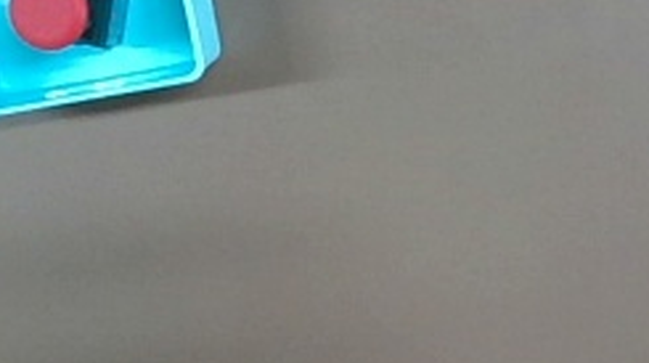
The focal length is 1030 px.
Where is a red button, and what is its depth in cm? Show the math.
Position in the image: (51, 6)
Edges: (11, 10), (88, 10)
Span in the image = 88 - 11 = 77 px
Physical span ≈ 3.7 cm
Distance = focal length × physical span / span in the image = 1030 × 3.7 / 77 = 49.5 cm
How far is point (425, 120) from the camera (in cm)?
57.5
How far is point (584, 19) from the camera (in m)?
0.563
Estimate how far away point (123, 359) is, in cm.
60.1
